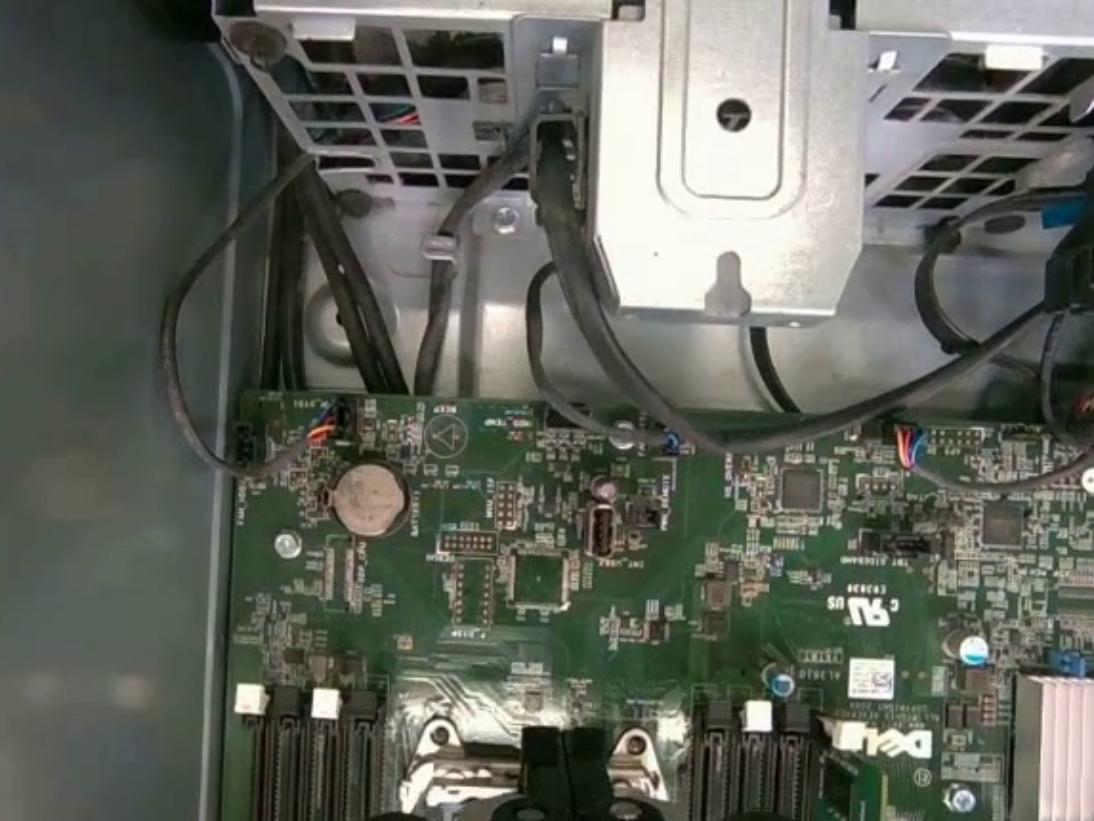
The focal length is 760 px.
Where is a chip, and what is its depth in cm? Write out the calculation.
Location: (1003, 529)
Edges: (1001, 547), (1004, 501)
Size in the image = √((1004 - 1001)² + (547 - 501)²) = 46 px
True size ≈ 1.3 cm
Distance = focal length · true size / size in the image = 760 · 1.3 / 46 = 21.5 cm
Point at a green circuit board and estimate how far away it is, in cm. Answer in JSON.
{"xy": [560, 577], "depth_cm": 21.6}
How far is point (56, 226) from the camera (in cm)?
13.7
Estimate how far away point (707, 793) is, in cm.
21.2
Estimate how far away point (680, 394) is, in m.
0.23
